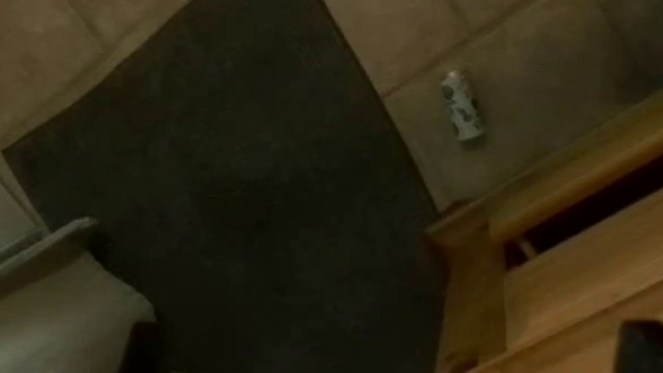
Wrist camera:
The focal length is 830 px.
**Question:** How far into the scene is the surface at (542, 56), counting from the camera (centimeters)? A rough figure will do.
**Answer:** 120 cm

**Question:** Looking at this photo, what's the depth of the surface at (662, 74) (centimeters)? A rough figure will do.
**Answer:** 117 cm

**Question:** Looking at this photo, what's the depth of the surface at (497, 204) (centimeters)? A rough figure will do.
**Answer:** 110 cm

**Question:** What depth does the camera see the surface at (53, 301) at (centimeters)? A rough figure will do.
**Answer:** 112 cm

